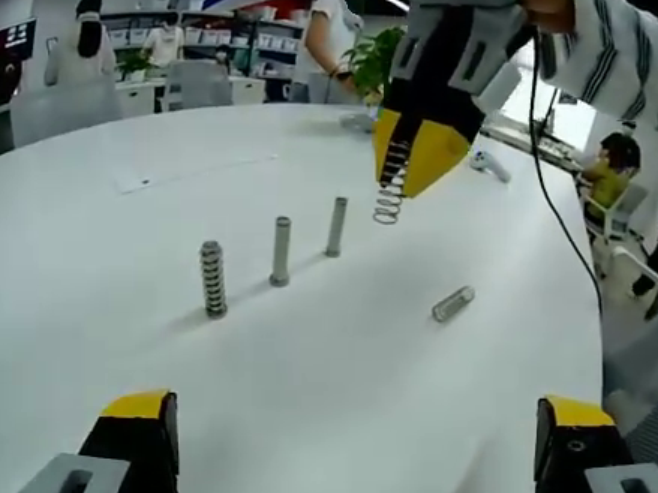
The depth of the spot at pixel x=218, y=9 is 436.6 cm.
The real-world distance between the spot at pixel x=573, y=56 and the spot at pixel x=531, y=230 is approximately 38.1 cm.
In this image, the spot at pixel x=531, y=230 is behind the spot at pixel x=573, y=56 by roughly 31.9 cm.
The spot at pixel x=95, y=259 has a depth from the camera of 24.5 cm.
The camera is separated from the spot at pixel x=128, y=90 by 210.8 cm.
